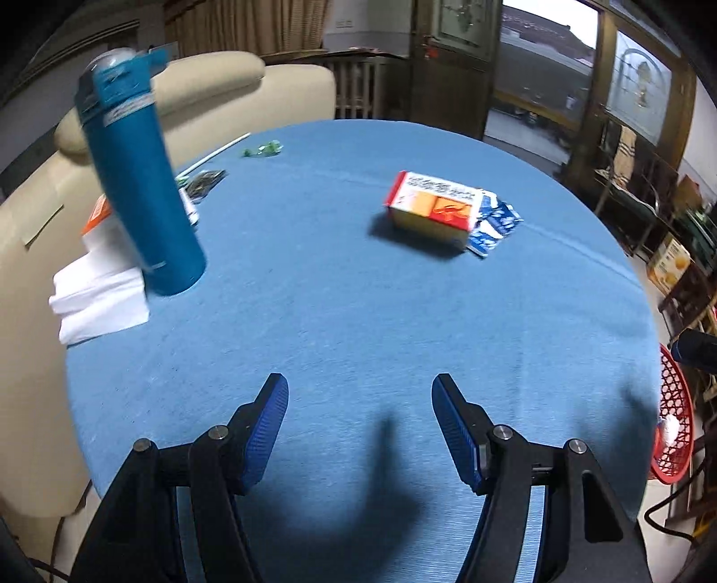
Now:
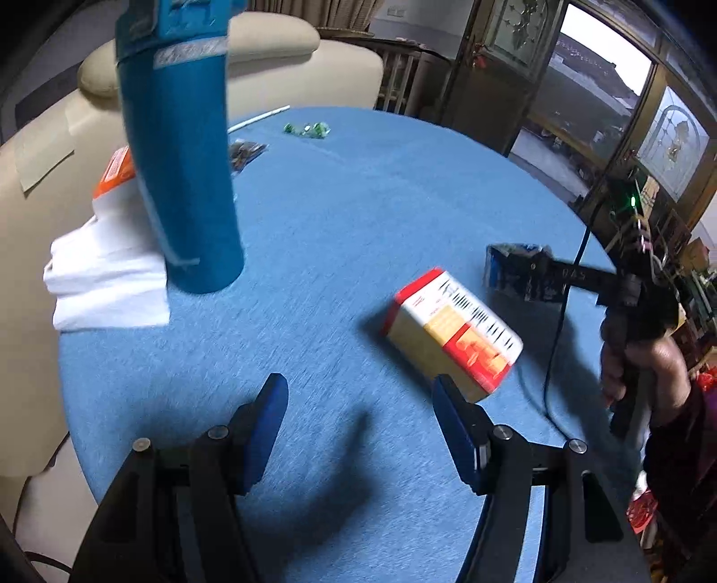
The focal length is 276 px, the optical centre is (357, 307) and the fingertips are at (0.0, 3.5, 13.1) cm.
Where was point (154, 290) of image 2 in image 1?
[135, 295]
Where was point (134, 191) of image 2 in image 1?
[114, 224]
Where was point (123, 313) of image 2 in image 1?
[112, 318]
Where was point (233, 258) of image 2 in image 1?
[195, 259]
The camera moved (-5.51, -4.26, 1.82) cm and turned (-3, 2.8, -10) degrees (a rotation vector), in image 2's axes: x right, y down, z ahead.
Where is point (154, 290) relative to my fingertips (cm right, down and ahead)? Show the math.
Same point in image 1: (135, 295)
Lens distortion: too large to triangulate
Depth ≈ 15.6 cm
Right of the camera ≈ -14.3 cm
Down from the camera ≈ -1.2 cm
Offset = (right, down, depth) − fingertips = (-14.3, -1.2, 15.6) − (0.0, 3.5, 13.1) = (-14.3, -4.7, 2.5) cm
Between the fingers? no
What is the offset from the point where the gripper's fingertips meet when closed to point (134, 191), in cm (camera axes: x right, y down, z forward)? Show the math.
Same point in image 1: (114, 224)
Lens distortion: too large to triangulate
Depth ≈ 15.6 cm
Right of the camera ≈ -18.4 cm
Down from the camera ≈ -9.5 cm
Offset = (right, down, depth) − fingertips = (-18.4, -9.5, 15.6) − (0.0, 3.5, 13.1) = (-18.4, -13.0, 2.5) cm
Between the fingers? no
